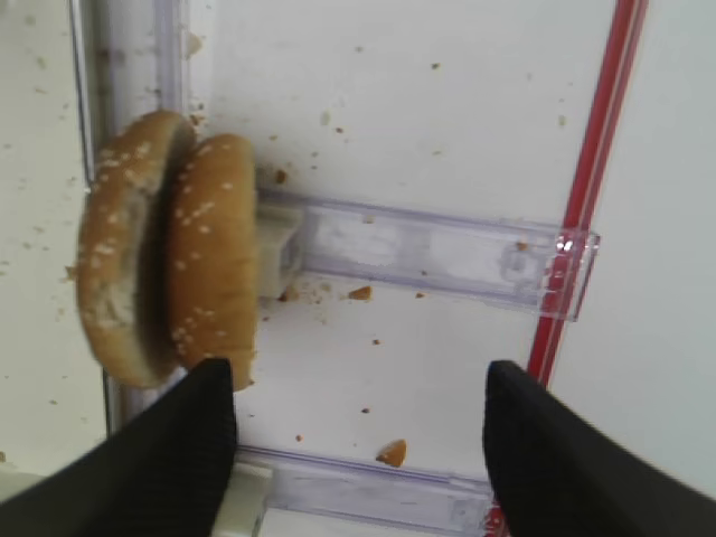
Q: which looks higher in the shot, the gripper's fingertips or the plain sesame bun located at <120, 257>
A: the plain sesame bun located at <120, 257>
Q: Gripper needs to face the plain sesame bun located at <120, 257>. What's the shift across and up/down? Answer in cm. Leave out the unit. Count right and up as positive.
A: (-6.1, 2.1)
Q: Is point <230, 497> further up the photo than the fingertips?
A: no
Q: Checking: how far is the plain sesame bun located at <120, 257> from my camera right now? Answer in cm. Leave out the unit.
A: 14.0
